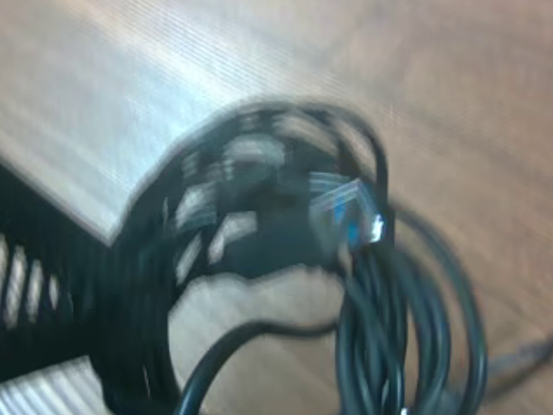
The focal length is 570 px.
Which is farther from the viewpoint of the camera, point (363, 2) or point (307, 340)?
point (363, 2)

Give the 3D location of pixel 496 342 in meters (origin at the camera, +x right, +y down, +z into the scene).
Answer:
(0.092, 0.058, 0.257)

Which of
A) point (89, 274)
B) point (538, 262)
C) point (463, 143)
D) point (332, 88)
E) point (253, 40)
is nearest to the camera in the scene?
point (89, 274)

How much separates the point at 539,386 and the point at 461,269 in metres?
0.06

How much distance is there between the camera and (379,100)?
0.31m

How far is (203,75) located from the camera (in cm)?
33.7

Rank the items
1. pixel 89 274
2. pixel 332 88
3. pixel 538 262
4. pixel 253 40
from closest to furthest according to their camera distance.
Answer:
pixel 89 274, pixel 538 262, pixel 332 88, pixel 253 40

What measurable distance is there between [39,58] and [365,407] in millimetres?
330

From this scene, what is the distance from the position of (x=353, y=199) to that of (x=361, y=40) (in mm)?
209

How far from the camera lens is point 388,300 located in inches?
5.48

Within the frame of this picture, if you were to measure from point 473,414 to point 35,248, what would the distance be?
0.657ft

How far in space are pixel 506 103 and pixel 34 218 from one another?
0.25m

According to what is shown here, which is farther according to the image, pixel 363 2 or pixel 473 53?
pixel 363 2

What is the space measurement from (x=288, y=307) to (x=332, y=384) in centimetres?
4.1

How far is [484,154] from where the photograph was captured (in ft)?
0.95

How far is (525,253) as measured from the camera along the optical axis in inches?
10.60

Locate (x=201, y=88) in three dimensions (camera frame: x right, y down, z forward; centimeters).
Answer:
(-4.5, -7.0, 33.4)

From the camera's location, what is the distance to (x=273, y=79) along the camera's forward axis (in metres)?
0.33

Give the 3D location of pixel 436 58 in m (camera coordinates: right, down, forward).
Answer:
(0.080, -0.076, 0.315)

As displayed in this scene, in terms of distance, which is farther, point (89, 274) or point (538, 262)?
point (538, 262)

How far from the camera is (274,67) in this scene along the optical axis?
330mm

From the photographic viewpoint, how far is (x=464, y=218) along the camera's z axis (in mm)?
279

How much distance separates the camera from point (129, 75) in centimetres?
34.7
